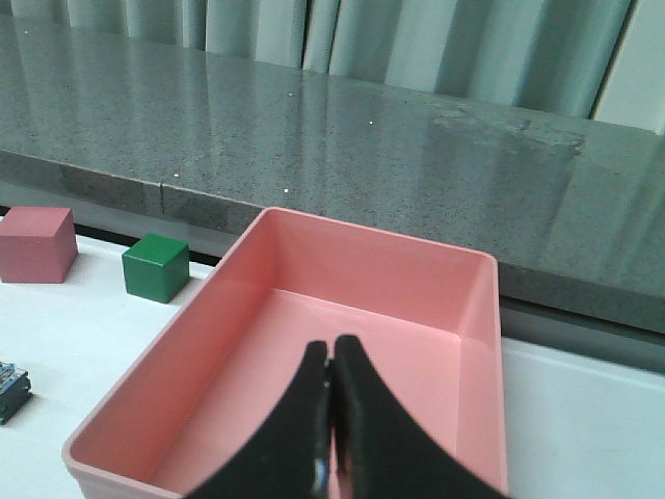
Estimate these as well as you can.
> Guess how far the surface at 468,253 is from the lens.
19.2 in.
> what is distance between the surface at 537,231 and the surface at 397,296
6.8 in.
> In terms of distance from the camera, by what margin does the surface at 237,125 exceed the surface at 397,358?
9.3 in.
